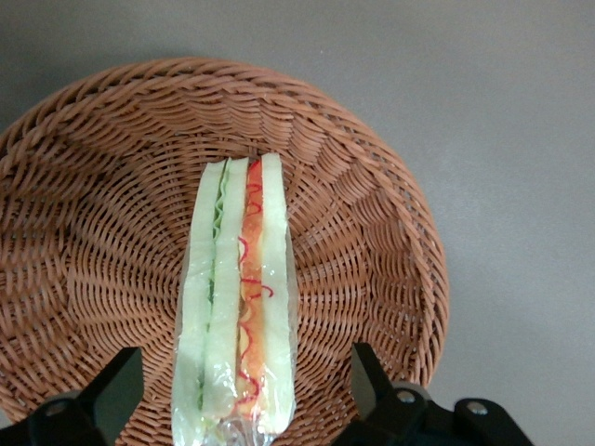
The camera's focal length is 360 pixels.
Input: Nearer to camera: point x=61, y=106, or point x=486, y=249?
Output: Point x=61, y=106
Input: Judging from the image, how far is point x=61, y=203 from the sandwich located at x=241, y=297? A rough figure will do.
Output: Approximately 15 cm
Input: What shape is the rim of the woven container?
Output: Its rim is round.
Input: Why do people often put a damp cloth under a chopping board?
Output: It keeps the board from sliding around while they cut.
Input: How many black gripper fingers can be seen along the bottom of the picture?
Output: There are two black gripper fingers.
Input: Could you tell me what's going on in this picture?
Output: A robot's gripper is positioned over a brown wicker basket holding a sandwich-like item in clear wrapping, all on a plain grey surface.
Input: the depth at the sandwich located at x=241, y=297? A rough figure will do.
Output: Approximately 17 cm
